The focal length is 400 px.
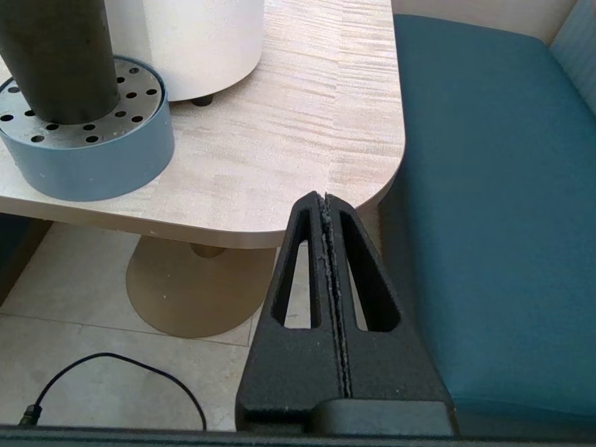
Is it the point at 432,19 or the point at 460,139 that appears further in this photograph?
the point at 432,19

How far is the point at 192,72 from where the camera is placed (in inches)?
13.13

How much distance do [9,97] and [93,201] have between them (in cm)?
9.5

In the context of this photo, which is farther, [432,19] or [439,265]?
[432,19]

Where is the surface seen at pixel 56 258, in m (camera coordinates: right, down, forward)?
(-0.642, 0.094, 1.034)

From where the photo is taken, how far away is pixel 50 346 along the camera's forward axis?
89.1cm

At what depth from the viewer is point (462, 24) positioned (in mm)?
1108

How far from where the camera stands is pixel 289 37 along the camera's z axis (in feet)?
1.45

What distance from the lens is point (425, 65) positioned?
0.96 m

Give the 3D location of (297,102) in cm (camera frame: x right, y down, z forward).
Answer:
(-0.1, -11.1, 36.9)

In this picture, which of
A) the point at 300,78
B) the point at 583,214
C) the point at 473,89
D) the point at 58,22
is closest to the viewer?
the point at 58,22

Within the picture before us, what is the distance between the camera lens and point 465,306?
569 mm

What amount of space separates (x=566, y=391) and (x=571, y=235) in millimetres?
261

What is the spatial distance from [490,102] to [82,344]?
3.500 ft

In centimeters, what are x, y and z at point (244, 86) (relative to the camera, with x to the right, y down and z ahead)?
(-5.1, -13.1, 38.2)

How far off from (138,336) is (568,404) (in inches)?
32.49

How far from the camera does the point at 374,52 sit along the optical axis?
428 mm

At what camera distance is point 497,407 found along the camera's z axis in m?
0.54

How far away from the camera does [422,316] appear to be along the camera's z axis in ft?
1.95

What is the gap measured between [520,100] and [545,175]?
23.7cm

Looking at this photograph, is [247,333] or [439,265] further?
[247,333]

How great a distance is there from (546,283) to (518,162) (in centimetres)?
26.4

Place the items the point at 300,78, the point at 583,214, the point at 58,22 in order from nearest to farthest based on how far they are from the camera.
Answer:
1. the point at 58,22
2. the point at 300,78
3. the point at 583,214
